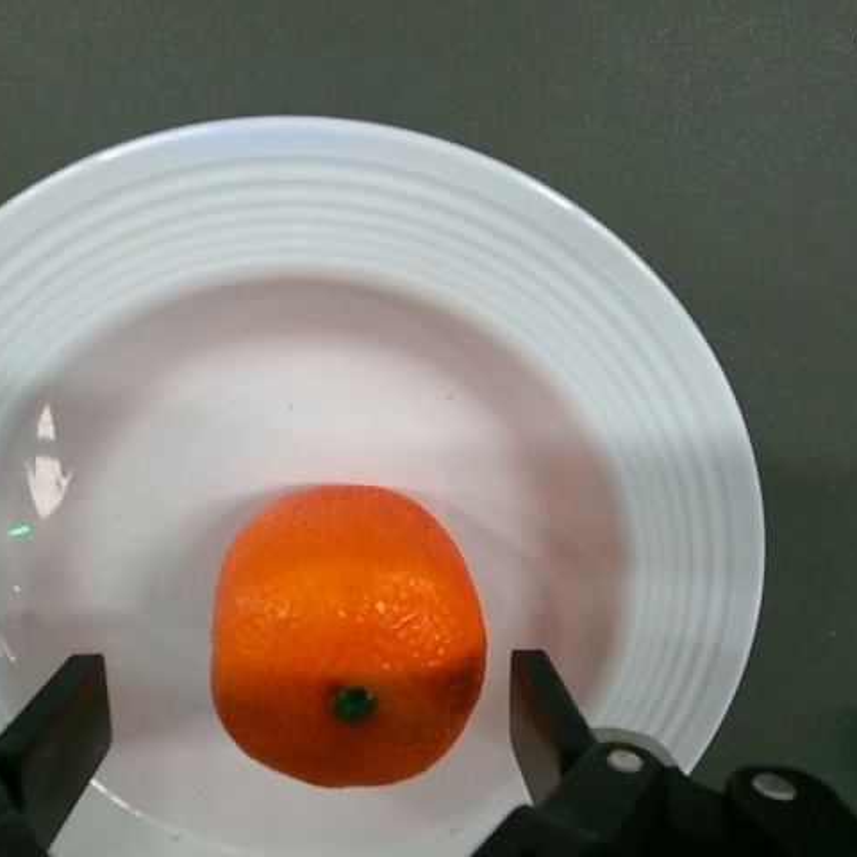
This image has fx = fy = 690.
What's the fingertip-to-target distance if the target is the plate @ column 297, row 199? 113 millimetres
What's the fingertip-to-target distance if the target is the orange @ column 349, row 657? 37 millimetres
